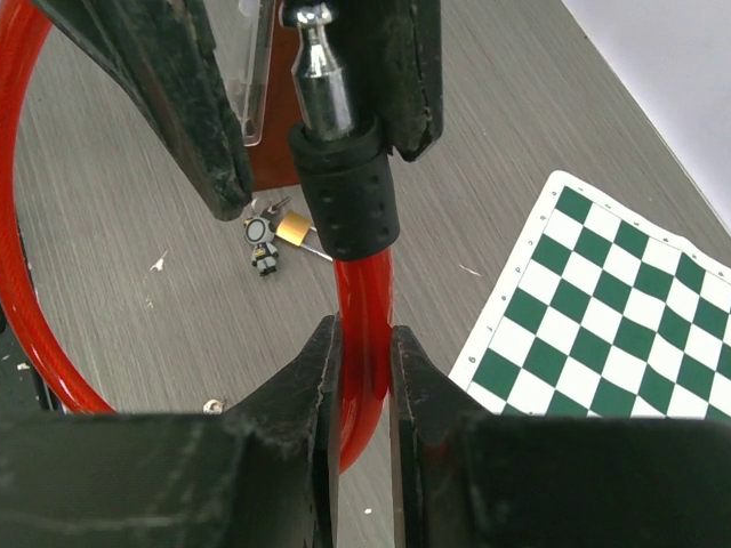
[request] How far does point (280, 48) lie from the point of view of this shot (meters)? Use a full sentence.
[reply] Measured from the camera, point (280, 48) is 0.359m away.
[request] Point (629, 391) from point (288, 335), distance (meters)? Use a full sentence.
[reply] The direct distance between point (629, 391) and point (288, 335) works out to 0.331m.
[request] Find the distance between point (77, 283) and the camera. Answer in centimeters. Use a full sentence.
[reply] Point (77, 283) appears at a camera distance of 42.9cm.
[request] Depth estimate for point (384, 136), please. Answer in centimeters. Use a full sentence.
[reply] Point (384, 136) sits 9.4cm from the camera.
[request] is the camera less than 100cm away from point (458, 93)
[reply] yes
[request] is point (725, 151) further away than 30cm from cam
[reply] yes
